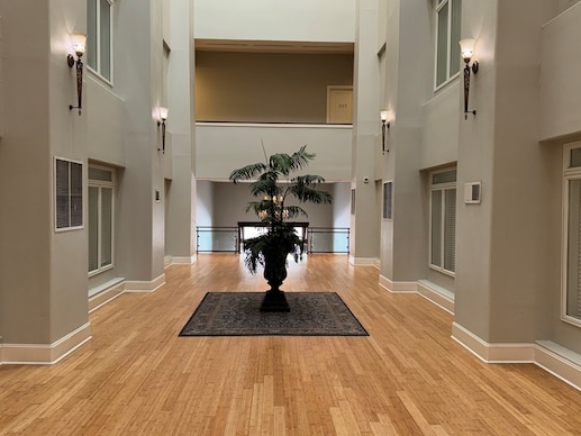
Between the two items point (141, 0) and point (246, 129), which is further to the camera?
point (246, 129)

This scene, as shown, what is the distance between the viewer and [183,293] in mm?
8020

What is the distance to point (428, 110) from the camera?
7.92 metres

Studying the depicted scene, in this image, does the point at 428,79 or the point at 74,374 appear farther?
the point at 428,79

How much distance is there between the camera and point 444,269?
7.61m

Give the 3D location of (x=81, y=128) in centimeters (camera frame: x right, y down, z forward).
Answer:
(-239, -102, 505)

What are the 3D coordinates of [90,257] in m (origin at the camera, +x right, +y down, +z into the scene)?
(-3.21, 0.64, 7.11)

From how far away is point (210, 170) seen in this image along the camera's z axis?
1280cm

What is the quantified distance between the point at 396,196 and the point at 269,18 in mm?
7391

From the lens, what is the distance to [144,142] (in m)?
8.05

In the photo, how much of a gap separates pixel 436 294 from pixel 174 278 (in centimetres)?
543

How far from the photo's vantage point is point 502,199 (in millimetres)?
4552

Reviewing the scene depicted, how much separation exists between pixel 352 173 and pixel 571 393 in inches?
363

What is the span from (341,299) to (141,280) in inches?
144

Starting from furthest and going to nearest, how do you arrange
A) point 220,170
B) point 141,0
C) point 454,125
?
point 220,170
point 141,0
point 454,125

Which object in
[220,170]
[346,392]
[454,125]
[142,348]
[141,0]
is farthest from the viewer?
[220,170]

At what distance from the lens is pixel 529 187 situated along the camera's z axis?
4.55m

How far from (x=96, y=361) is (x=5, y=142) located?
2.37m

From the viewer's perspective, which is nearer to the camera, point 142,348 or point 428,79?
point 142,348

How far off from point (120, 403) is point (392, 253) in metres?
5.89

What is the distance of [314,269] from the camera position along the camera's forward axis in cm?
1132

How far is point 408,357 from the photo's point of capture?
4.78 metres

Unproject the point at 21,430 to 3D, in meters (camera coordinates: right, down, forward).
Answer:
(-1.91, 1.51, 3.17)
